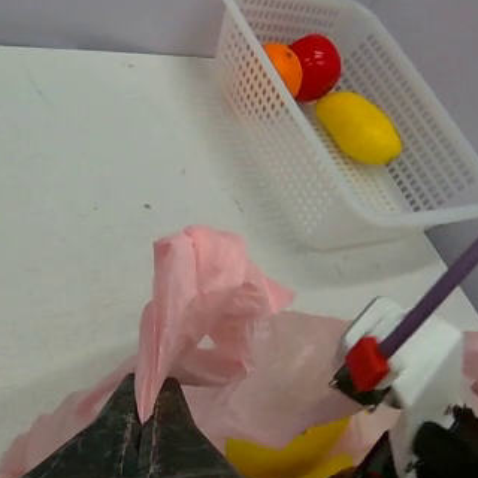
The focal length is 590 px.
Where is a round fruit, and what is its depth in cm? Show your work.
Pixel: (315, 51)
Opposite edges: (313, 34), (320, 96)
Apparent size = √((320 - 313)² + (96 - 34)²) = 62 px
True size ≈ 7.4 cm
Distance from the camera = focal length · true size / apparent size = 590 · 7.4 / 62 = 70.4 cm
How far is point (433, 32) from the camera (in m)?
0.742
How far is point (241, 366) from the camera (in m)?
0.156
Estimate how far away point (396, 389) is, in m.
0.253
